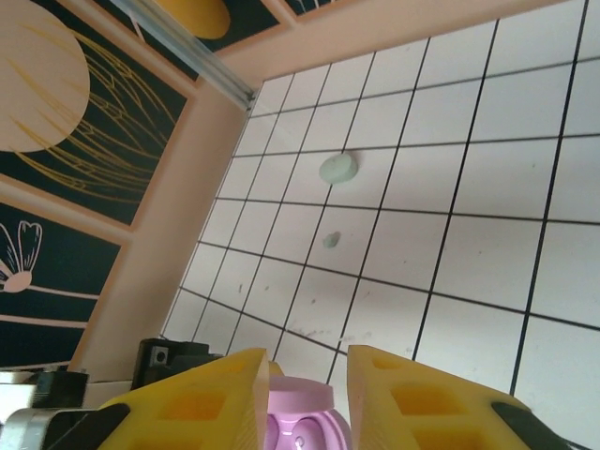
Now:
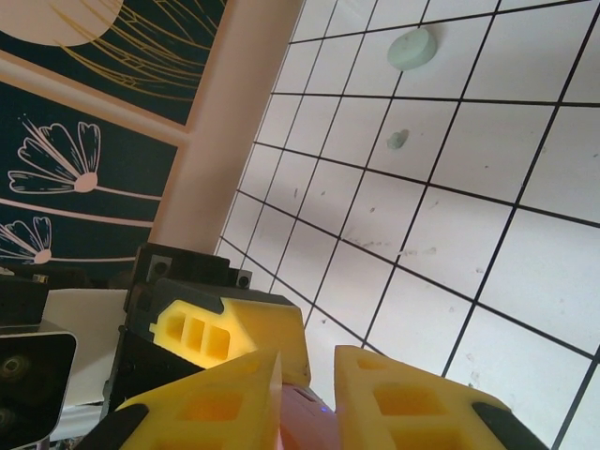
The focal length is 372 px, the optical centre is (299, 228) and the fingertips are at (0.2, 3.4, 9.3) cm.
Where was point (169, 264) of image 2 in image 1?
[166, 353]
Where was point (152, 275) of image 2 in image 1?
[154, 362]
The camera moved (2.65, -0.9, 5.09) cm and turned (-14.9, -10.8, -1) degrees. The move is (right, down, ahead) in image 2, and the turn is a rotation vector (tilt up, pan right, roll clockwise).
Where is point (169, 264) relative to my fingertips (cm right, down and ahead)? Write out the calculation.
In image 1: (166, 353)
Lens distortion: small
With the camera's turn undone = (166, 353) rotated by (14.9, 10.8, 1) degrees = (244, 247)
Disparity in x = 244 - 169 = 75 px
Pixels from centre = 244 - 299 = -55 px
Depth = (focal length * move right - pixels from centre * move ahead) / disparity = (372 * 2.65 - (-55) * 5.09) / 75 = (985.8 - (-279.95)) / 75 = 1265.75 / 75 = 16.9 cm
Right of the camera = (x - centre x) * depth / focal length = (169 - 299) * 16.9 / 372 = -5.9 cm
Down from the camera = (y - centre y) * depth / focal length = (264 - 228) * 16.9 / 372 = 1.6 cm
Offset = (right, down, depth) - fingertips = (-5.9, 1.6, 16.9) - (0.2, 3.4, 9.3) = (-6.1, -1.8, 7.6) cm
Between the fingers? no
